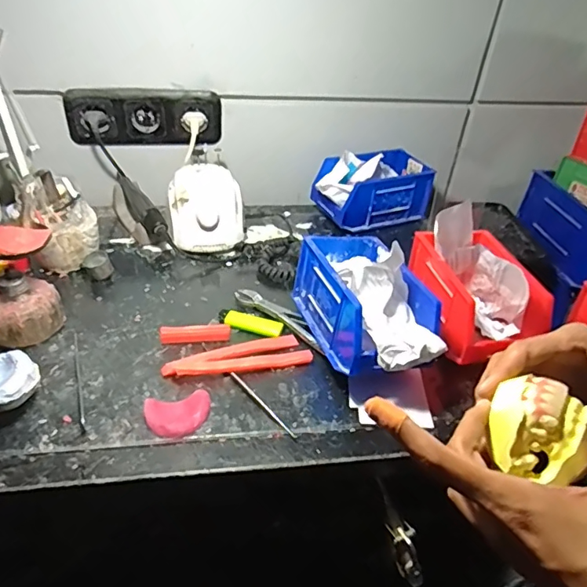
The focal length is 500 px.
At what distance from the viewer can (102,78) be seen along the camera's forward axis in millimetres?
744

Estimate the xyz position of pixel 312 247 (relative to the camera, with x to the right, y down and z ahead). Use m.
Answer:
(0.022, -0.052, 0.570)

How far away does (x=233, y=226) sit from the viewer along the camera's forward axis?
703mm

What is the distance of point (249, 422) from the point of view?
1.623 ft

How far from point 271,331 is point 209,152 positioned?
33.8cm

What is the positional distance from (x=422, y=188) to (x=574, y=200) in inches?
9.58

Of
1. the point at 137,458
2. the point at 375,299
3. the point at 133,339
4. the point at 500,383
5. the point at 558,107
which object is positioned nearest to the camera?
the point at 500,383

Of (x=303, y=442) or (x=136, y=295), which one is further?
(x=136, y=295)

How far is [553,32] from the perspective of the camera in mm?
844

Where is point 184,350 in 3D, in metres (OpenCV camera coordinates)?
(-0.122, 0.064, 0.563)

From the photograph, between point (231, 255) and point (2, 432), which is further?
point (231, 255)

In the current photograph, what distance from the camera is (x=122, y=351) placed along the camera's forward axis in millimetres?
553

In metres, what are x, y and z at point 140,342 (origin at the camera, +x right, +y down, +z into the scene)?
(-0.173, 0.055, 0.566)

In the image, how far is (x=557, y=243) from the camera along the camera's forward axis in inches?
31.97

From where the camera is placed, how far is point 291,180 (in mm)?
856

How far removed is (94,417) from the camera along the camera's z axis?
48.2 centimetres

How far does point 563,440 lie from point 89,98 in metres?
0.72

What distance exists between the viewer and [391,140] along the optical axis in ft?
2.77

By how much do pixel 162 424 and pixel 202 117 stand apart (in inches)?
18.76

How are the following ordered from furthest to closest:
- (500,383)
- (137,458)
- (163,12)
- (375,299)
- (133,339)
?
(163,12) > (133,339) > (375,299) > (137,458) > (500,383)

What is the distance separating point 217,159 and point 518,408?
623 mm

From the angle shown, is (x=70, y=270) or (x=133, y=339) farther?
(x=70, y=270)

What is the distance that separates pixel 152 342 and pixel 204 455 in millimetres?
158
